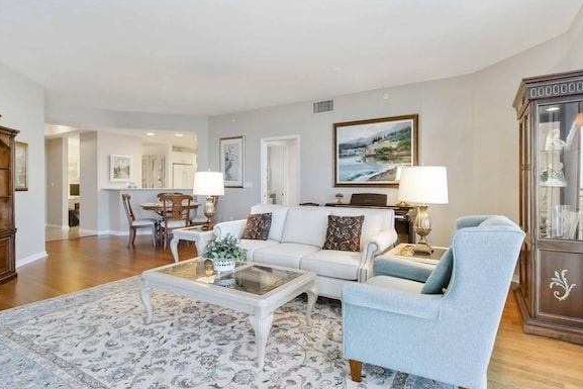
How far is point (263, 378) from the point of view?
190 cm

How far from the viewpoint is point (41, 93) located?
4.86m

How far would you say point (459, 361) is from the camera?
5.29 feet

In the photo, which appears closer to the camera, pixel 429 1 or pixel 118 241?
pixel 429 1

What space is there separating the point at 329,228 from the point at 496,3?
2.49m

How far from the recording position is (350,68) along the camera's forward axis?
4177 mm

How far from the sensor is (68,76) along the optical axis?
14.5ft

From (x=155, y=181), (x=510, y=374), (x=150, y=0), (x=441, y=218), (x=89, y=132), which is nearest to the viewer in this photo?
(x=510, y=374)

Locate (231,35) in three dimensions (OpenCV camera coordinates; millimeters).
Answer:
(-609, -1617, 3219)

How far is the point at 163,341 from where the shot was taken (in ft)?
7.69

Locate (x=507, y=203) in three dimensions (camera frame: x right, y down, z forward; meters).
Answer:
(2.64, 0.11, 3.93)

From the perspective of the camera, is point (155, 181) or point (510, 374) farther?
point (155, 181)

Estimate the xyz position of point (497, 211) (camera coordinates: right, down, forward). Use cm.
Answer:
(262, 22, 408)

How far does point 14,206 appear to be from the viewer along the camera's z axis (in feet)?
13.1

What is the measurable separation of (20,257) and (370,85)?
5682 mm

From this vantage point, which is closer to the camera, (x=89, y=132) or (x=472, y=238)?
(x=472, y=238)

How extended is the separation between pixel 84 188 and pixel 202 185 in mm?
5533

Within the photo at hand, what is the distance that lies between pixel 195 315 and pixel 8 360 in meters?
1.25

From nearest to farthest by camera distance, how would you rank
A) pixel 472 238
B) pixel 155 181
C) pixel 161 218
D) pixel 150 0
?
pixel 472 238, pixel 150 0, pixel 161 218, pixel 155 181

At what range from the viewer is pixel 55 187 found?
8306mm

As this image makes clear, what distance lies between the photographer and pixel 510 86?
152 inches

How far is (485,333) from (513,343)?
121cm

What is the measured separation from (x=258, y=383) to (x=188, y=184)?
10246 millimetres
